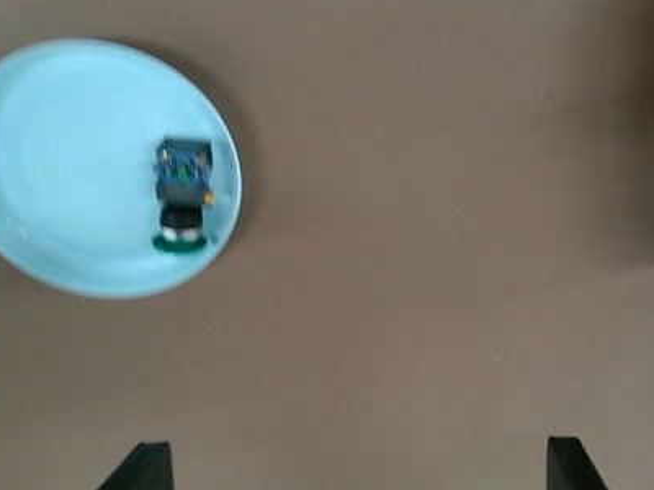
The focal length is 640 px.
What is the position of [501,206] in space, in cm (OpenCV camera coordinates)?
(13.8, -3.0, 49.0)

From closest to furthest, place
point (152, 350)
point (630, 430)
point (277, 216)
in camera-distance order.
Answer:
point (277, 216) → point (152, 350) → point (630, 430)

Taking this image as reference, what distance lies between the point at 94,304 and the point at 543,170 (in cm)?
36.5

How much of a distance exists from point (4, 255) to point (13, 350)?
0.322 feet

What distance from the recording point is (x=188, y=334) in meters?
0.533

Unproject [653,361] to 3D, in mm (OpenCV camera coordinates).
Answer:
(305, 111, 567)

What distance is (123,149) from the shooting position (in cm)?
46.0

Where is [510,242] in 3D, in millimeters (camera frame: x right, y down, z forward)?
(150, -2, 505)

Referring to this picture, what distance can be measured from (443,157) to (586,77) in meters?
0.121

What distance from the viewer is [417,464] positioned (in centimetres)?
61.0

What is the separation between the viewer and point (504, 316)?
53.7cm

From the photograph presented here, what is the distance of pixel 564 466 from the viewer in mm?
130

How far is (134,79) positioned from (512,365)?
1.275ft

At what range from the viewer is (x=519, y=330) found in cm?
54.4

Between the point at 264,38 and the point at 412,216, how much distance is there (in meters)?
0.172

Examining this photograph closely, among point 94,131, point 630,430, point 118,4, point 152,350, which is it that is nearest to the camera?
point 118,4

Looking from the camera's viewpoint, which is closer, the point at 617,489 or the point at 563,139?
the point at 563,139

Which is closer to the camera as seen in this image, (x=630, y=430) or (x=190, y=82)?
(x=190, y=82)

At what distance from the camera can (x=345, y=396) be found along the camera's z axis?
56.9 cm

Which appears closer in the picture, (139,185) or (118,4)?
(118,4)

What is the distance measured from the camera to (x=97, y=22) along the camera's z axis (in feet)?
1.387

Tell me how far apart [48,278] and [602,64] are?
433mm

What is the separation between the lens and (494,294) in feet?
1.727
